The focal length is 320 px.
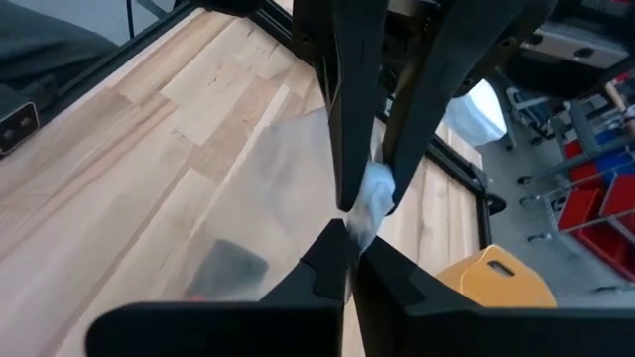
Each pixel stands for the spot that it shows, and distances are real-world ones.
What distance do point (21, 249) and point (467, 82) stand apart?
0.370 m

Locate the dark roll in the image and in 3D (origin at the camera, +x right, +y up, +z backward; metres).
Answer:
(233, 262), at (-0.102, -0.097, -0.380)

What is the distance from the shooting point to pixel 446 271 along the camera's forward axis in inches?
20.94

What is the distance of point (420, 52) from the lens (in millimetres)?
102

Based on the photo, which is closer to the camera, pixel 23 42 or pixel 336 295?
pixel 336 295

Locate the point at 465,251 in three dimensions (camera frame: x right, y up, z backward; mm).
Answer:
(301, -146, -658)

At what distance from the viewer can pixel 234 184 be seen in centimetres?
42.8

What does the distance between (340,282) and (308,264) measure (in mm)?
10

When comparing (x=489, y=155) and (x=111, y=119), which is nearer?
(x=111, y=119)

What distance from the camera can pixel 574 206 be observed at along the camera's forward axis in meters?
2.638

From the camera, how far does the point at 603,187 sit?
259.7 centimetres

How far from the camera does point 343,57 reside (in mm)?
95

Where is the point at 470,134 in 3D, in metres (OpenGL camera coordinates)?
(0.904, 0.277, -1.915)

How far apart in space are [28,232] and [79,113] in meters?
0.141

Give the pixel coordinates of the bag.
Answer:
[283,173]

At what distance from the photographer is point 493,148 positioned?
313.8 centimetres

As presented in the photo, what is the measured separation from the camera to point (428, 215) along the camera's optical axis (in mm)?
639

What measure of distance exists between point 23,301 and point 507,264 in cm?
61.1
